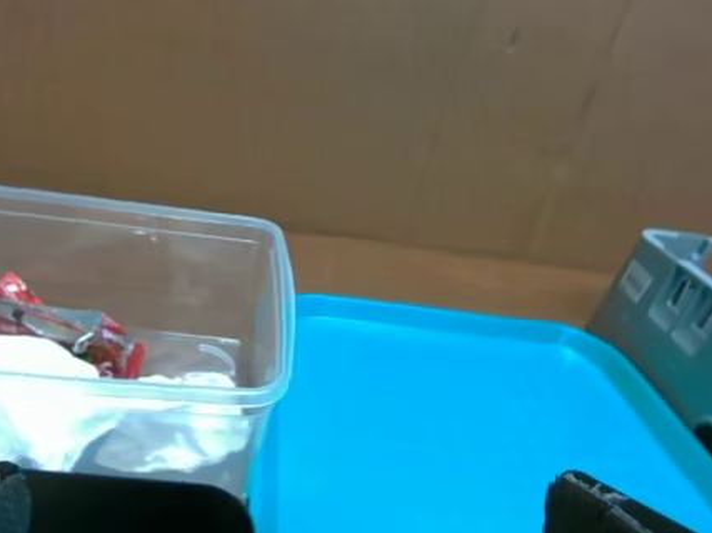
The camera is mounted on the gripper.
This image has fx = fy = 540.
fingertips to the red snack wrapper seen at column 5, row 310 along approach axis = 9.1 in.
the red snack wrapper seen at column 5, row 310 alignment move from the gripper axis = Left by 7.1 in, down by 3.2 in.
